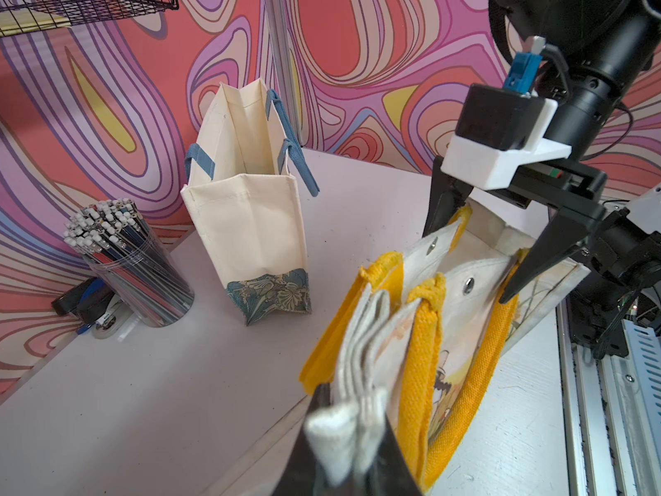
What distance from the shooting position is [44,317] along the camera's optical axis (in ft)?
1.492

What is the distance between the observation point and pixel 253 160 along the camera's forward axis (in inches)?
23.06

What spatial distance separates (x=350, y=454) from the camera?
0.065 m

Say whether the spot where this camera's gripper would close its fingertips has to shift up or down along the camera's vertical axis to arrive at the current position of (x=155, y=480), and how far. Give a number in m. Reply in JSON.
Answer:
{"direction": "down", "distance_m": 0.206}

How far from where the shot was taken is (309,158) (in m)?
0.793

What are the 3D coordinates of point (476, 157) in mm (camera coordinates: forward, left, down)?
(148, -80, -46)

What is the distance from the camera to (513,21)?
0.571 ft

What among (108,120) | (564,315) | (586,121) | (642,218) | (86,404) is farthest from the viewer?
(108,120)

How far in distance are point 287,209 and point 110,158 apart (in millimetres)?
366

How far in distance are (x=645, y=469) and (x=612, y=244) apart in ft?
0.830

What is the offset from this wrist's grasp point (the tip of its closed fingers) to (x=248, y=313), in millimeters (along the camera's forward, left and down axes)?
(350, 133, 47)

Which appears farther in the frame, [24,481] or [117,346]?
[117,346]

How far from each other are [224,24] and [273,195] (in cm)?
50.6

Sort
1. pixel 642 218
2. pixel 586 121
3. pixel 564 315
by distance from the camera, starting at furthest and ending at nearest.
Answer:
pixel 564 315 → pixel 642 218 → pixel 586 121

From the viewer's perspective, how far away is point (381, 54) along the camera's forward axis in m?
0.648

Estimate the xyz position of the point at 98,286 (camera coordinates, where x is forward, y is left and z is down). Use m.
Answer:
(0.469, 0.375, 0.058)

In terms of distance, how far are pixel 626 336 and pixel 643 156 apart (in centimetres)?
38.4

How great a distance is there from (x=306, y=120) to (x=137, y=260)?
2.104 ft

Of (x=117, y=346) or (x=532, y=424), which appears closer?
(x=532, y=424)

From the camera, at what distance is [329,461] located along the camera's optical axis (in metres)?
0.064

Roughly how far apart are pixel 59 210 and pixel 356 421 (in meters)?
0.564

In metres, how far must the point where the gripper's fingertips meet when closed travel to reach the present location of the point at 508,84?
0.185

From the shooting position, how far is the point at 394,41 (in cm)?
61.7

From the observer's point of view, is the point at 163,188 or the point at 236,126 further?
the point at 163,188

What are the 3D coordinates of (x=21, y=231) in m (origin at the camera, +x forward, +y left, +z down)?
(0.410, 0.433, -0.022)

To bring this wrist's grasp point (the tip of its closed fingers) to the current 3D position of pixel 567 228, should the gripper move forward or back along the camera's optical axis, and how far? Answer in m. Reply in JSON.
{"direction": "forward", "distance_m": 0.086}

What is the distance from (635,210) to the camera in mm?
348
